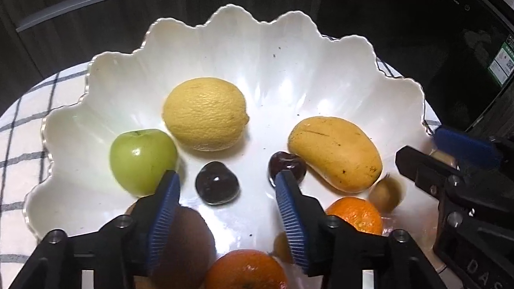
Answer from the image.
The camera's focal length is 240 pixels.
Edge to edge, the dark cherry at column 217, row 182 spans 3.1 cm.
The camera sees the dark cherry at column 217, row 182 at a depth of 15.4 cm.
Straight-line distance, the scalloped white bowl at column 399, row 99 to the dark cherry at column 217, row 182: 15.8 cm.
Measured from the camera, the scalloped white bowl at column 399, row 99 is 16.1 cm away.
